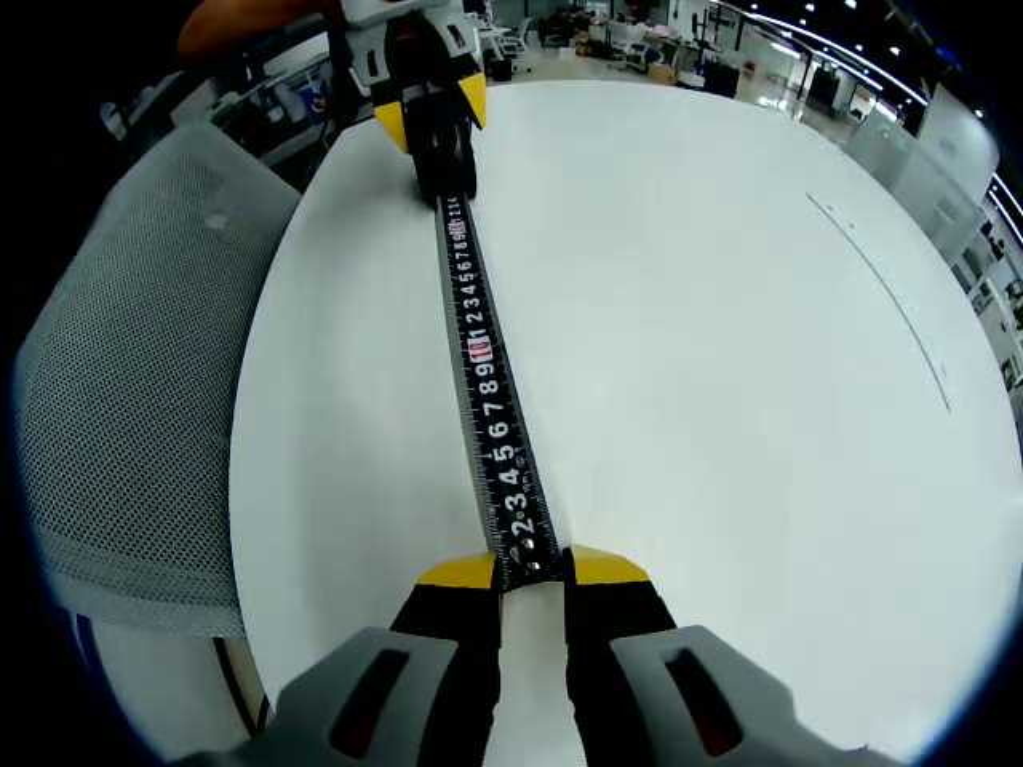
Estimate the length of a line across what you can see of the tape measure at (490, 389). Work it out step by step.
Actual span ~ 2.5 cm
Edge pixels: (459, 397), (514, 383)
Span in the image = sqrt((514 - 459)**2 + (397 - 383)**2) = 57 px
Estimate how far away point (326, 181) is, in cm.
29.0
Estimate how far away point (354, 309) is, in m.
0.19
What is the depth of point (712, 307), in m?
0.18
